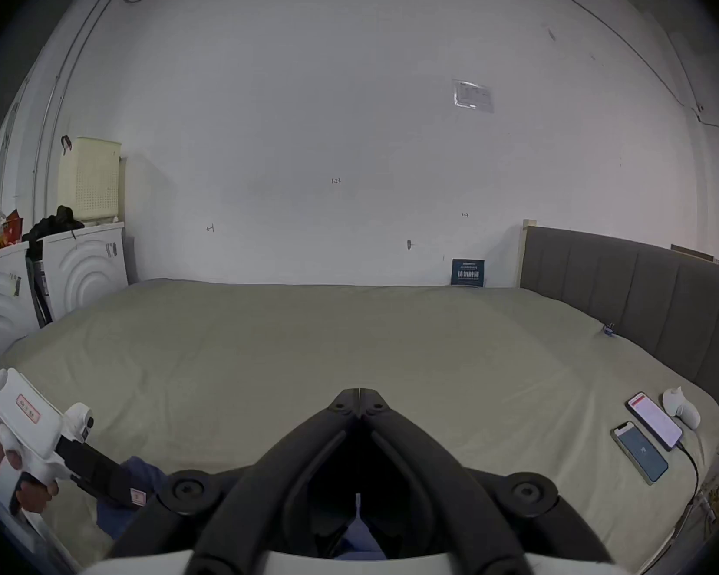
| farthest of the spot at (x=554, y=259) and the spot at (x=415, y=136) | The spot at (x=415, y=136) |
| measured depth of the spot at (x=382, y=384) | 41.4 cm |
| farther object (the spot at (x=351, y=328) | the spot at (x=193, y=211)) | The spot at (x=193, y=211) |
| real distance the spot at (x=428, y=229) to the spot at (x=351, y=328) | 66.5 cm |
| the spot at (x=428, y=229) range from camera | 107.6 cm |
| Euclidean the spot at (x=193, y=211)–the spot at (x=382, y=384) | 121.0 cm |
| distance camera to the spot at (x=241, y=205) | 103.3 cm |
